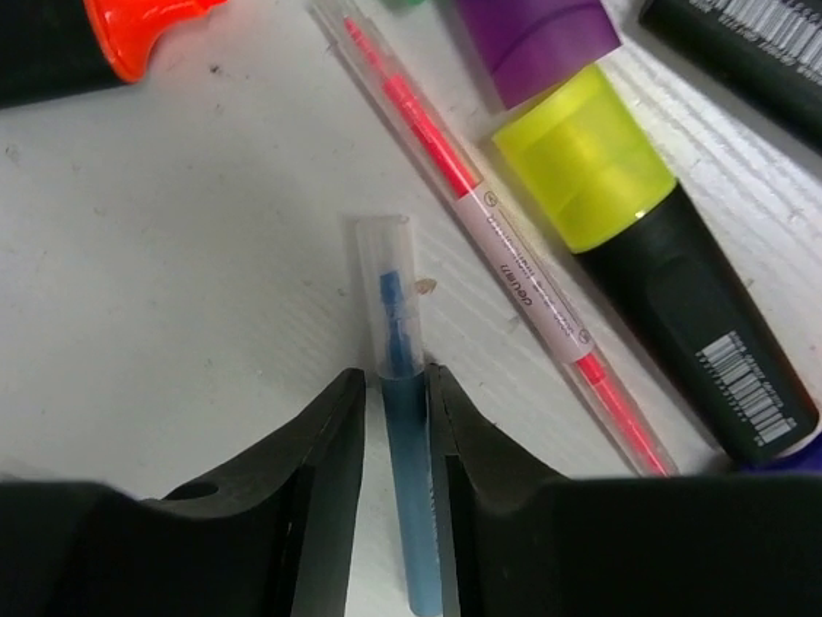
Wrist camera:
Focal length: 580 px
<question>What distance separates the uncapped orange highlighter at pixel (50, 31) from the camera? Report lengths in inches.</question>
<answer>The uncapped orange highlighter at pixel (50, 31) sits about 4.6 in away.</answer>
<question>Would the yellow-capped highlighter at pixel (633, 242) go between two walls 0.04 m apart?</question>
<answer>yes</answer>
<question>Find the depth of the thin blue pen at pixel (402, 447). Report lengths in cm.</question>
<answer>Around 15.1 cm.</answer>
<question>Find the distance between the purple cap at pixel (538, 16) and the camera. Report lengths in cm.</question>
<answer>The camera is 11.1 cm from the purple cap at pixel (538, 16).</answer>
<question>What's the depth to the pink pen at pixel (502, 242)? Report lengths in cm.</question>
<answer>13.8 cm from the camera.</answer>
